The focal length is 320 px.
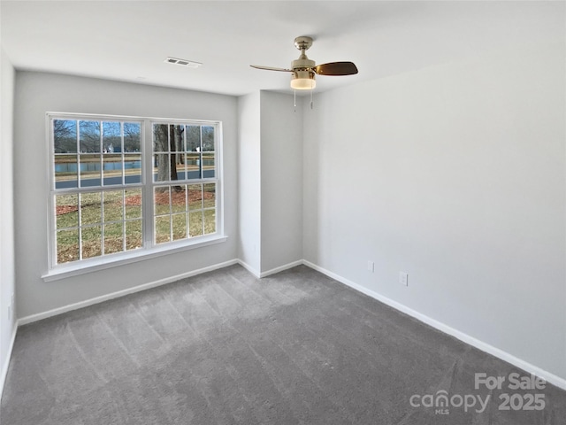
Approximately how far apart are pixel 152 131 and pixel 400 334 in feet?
11.5

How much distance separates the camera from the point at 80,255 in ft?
11.6

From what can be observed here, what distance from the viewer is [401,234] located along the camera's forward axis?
10.9 feet

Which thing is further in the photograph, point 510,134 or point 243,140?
point 243,140

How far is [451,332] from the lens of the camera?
9.64 ft

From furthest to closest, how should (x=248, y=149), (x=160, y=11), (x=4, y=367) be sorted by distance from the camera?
(x=248, y=149), (x=4, y=367), (x=160, y=11)

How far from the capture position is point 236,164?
4.53 metres

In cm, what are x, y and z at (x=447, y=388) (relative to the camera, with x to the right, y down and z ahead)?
(119, 127, 229)

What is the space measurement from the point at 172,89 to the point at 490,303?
13.0 feet

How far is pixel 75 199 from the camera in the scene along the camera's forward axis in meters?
3.45

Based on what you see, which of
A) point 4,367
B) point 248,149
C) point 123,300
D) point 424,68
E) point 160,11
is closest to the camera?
point 160,11

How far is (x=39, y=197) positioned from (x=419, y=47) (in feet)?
12.0

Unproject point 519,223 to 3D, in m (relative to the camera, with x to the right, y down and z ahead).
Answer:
(1.82, 0.08, 2.44)

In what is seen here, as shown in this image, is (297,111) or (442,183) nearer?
(442,183)

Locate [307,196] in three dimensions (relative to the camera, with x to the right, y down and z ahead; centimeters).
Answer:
(35, -23, 452)

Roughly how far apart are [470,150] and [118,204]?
372cm

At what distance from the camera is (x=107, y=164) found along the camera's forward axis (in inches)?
141

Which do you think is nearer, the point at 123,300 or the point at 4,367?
the point at 4,367

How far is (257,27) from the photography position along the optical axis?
2.00 metres

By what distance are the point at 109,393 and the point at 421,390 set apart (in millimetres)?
2210

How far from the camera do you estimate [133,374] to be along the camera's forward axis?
243 centimetres

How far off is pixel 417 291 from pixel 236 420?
2.12 meters

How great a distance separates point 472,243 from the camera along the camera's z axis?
8.98 feet
